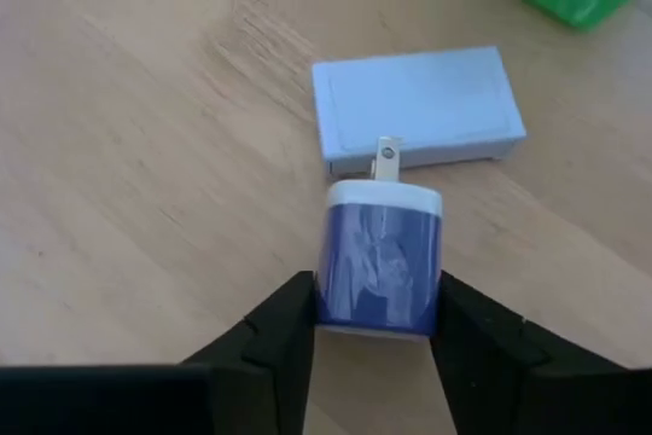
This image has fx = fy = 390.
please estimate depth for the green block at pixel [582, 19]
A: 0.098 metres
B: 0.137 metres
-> B
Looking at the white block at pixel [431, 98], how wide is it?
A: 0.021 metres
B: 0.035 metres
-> B
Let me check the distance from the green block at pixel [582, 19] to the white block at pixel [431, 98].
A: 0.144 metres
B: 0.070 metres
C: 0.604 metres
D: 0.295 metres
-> B
